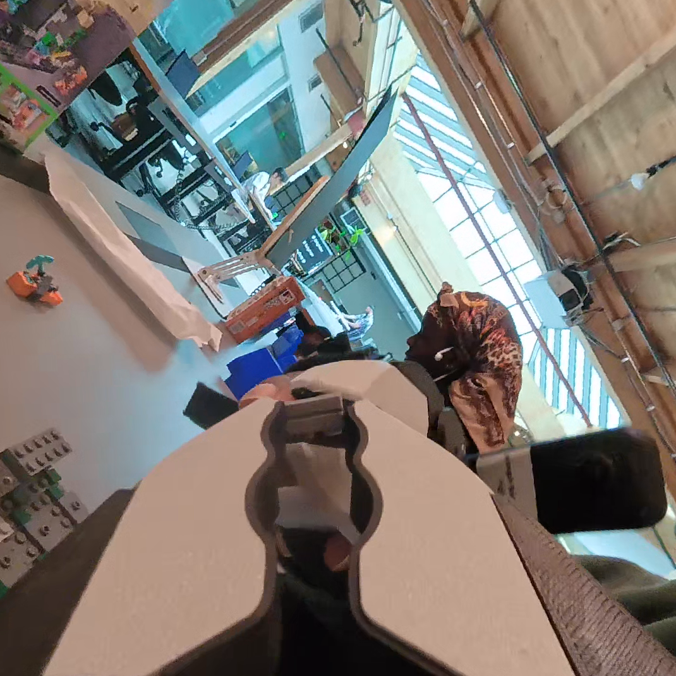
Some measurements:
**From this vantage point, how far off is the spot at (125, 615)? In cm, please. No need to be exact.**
6 cm.

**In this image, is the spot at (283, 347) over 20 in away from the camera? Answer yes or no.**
Yes.

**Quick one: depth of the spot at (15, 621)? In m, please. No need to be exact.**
0.06 m.

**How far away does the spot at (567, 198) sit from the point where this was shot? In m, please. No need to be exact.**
5.36 m.

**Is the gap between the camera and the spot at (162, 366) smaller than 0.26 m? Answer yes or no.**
No.

